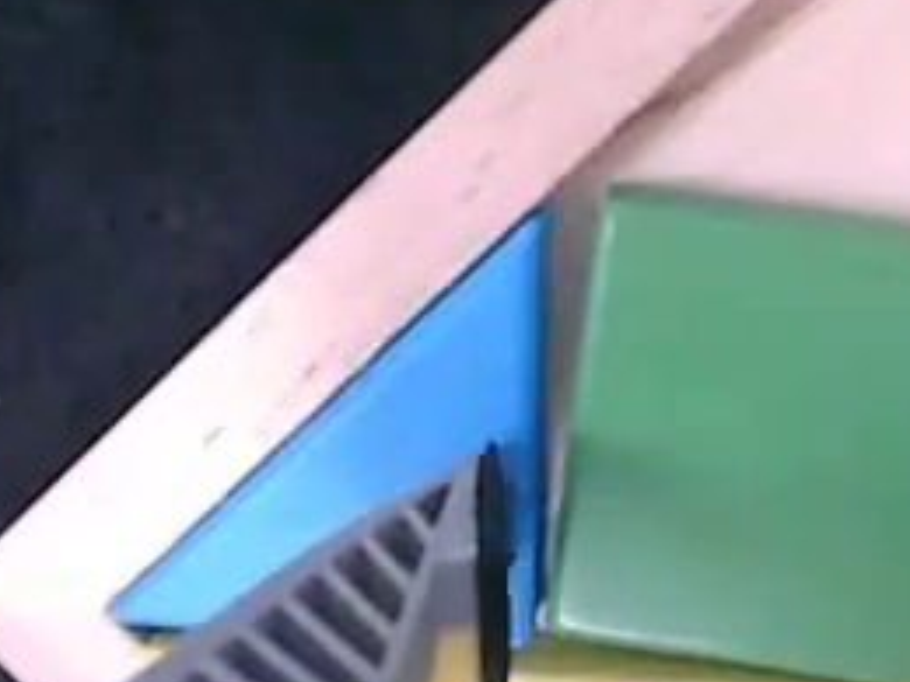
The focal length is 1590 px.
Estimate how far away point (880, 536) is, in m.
0.123
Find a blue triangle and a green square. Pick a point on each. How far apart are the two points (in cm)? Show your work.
Blue triangle: at (453, 389), depth ~ 12.3 cm
Green square: at (810, 389), depth ~ 12.1 cm
Difference in the image plane ~ 2.7 cm
Depth difference = 12.3 - 12.1 = 0.2 cm
Distance = sqrt(difference in the image plane**2 + depth difference**2) = sqrt(2.7**2 + 0.2**2) = 2.7 cm
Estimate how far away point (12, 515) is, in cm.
13.2
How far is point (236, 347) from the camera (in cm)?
12.2
